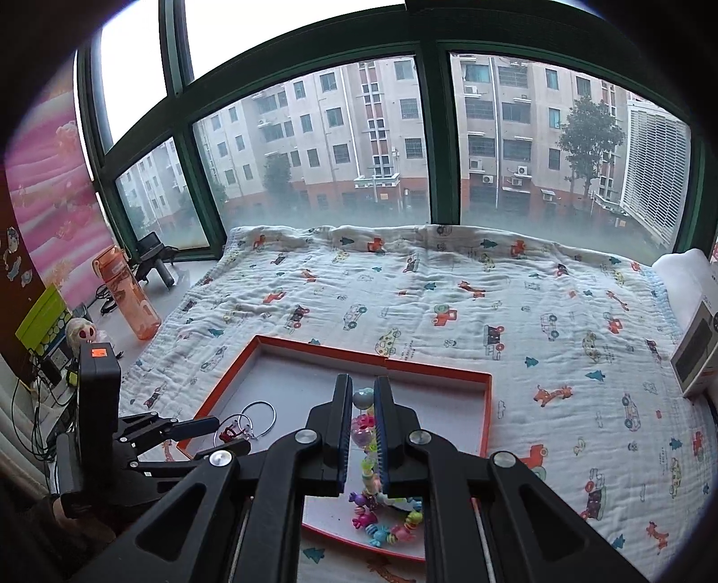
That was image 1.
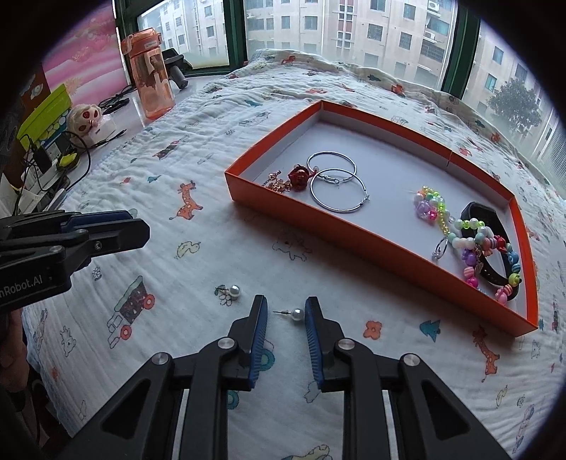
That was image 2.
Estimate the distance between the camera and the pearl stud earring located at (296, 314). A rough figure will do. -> approx. 12 cm
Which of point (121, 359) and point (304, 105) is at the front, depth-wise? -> point (121, 359)
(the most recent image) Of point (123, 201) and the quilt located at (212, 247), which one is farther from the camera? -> point (123, 201)
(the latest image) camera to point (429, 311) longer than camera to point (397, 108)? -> nope
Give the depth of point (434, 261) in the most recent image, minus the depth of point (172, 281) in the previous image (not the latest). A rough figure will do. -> -50 cm
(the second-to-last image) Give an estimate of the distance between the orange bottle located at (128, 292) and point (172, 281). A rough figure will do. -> approx. 24 cm
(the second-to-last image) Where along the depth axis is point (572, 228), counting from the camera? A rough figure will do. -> approx. 41 cm
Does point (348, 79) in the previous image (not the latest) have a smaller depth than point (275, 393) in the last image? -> nope
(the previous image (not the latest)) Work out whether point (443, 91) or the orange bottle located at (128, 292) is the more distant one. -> the orange bottle located at (128, 292)
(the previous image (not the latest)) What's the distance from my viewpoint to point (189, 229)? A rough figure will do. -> approx. 75 cm
